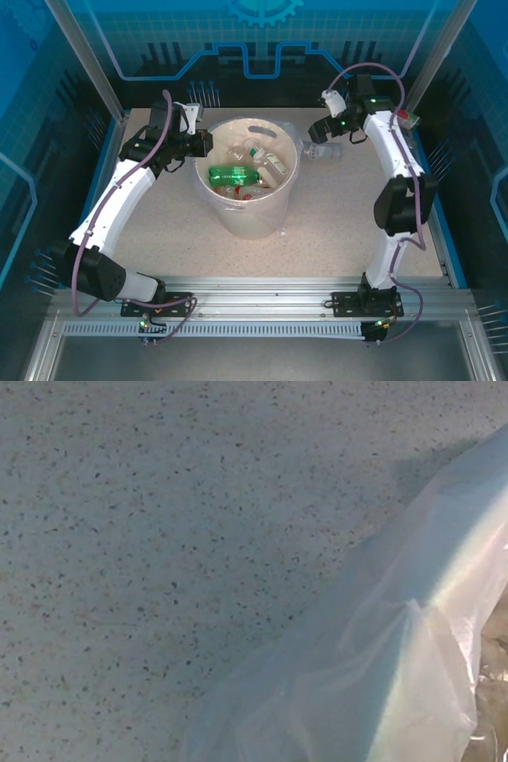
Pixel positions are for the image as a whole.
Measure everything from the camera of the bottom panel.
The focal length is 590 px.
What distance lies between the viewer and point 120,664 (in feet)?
1.209

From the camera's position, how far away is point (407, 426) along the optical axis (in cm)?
48.4

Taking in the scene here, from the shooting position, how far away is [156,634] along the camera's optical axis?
37.9cm

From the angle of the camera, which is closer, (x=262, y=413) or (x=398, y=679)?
(x=398, y=679)

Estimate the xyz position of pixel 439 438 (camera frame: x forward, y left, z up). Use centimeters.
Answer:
(48.7, -15.8, 11.3)

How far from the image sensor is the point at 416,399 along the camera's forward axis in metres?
0.497

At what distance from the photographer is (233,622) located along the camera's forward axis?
392mm

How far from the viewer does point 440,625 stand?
7.6 centimetres

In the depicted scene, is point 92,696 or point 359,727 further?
point 92,696

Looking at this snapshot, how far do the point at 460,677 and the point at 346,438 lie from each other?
1.355ft

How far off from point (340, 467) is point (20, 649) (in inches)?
10.08

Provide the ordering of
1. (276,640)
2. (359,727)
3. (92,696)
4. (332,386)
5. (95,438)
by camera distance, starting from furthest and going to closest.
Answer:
(332,386) → (95,438) → (276,640) → (92,696) → (359,727)

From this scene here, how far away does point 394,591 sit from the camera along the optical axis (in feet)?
0.271

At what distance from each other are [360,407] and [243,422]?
0.335 feet

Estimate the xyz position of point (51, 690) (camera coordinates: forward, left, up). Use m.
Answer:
(0.356, 0.116, -0.069)

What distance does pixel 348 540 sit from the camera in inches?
17.04

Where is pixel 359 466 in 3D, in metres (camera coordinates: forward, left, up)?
(0.459, -0.083, 0.083)

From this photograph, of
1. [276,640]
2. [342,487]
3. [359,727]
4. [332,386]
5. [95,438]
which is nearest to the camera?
[359,727]

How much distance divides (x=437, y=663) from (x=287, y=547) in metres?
0.347

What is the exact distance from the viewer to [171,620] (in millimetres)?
384

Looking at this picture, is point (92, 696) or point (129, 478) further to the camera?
point (129, 478)

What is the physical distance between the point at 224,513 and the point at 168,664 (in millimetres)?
113
